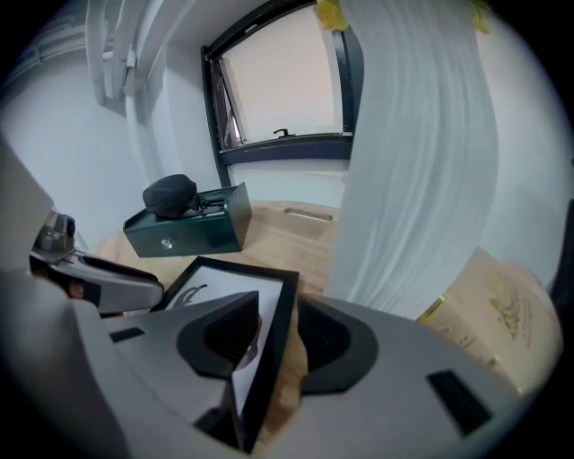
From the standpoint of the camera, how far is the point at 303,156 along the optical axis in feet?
1.828

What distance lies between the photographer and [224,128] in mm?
768

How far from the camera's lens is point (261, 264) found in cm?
18.1

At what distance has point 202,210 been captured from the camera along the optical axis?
0.171m

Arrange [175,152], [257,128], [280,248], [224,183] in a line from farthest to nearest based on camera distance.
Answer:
1. [224,183]
2. [257,128]
3. [175,152]
4. [280,248]

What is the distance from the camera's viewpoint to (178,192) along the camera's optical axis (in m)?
0.147

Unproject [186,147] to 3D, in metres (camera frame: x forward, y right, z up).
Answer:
(0.663, -0.592, 0.510)

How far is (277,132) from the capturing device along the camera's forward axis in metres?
0.674

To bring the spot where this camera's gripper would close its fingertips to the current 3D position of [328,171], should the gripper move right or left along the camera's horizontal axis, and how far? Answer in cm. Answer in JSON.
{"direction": "right", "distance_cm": 21.4}

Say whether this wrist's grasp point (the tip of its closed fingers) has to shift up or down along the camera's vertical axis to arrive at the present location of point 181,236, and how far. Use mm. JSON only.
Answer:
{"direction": "up", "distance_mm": 43}

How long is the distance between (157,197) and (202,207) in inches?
2.56

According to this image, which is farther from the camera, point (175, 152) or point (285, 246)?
point (175, 152)

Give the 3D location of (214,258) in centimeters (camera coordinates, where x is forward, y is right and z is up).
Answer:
(19.9, -10.7, -4.6)

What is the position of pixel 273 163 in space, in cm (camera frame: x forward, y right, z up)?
(70.6, -5.2, 36.5)

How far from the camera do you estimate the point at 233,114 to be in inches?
30.35

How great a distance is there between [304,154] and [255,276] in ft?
1.868

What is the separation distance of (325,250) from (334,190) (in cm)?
48.7

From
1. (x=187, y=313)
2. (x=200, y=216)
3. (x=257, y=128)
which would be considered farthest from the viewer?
(x=257, y=128)

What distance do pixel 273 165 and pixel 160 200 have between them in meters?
0.660

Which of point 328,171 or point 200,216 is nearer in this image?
point 200,216

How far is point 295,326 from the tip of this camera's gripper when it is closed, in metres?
0.040

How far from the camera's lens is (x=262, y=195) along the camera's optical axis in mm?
887

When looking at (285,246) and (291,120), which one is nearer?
(285,246)

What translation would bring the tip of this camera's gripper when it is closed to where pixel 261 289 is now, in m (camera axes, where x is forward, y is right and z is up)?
(0.029, -0.015, -0.010)

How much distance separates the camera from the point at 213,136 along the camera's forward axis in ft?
2.481

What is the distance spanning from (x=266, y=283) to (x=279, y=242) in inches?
3.50

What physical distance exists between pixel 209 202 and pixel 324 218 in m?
0.216
